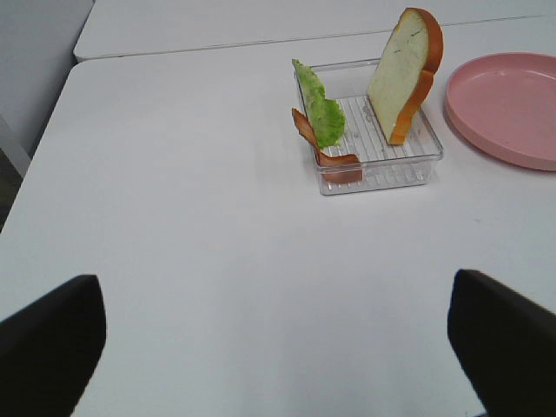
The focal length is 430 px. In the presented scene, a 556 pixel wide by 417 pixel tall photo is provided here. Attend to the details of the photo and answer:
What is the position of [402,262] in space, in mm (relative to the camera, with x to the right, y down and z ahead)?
(121, 70, 414)

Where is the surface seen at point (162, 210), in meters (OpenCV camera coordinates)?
(-0.125, 0.023, 0.472)

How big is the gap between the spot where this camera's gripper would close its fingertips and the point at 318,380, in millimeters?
255

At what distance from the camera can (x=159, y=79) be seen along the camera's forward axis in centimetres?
64.6

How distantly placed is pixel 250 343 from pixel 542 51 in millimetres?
599

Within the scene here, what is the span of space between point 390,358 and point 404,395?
2.9 cm

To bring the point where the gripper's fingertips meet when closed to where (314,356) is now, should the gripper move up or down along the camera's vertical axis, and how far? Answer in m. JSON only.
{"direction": "down", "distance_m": 0.106}

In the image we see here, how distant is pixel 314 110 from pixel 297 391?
296 mm

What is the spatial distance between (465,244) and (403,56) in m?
0.220

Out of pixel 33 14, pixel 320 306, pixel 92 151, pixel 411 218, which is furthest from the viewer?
pixel 33 14

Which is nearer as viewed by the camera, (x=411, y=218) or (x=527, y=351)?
(x=527, y=351)

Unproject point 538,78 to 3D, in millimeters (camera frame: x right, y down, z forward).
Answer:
(351, -149, 580)

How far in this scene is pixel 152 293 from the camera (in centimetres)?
40.4

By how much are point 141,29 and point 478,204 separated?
61.1 cm

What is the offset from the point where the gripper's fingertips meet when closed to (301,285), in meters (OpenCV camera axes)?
(0.024, 0.058, 0.281)

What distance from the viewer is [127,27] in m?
0.760

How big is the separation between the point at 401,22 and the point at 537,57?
0.719 ft

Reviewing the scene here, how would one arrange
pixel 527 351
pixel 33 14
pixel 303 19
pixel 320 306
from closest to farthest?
pixel 527 351 → pixel 320 306 → pixel 33 14 → pixel 303 19

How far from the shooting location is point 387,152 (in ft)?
1.696

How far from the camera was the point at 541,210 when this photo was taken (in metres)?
0.448

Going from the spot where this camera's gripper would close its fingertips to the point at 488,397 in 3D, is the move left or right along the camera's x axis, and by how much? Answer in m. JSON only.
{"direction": "right", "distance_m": 0.051}

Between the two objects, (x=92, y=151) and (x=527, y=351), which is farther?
(x=92, y=151)

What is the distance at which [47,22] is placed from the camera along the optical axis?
66.2 centimetres

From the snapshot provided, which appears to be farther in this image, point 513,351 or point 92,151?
point 92,151

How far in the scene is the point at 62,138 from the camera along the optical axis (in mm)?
564

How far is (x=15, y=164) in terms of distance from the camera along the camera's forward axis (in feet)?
1.798

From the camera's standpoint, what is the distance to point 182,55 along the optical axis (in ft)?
2.259
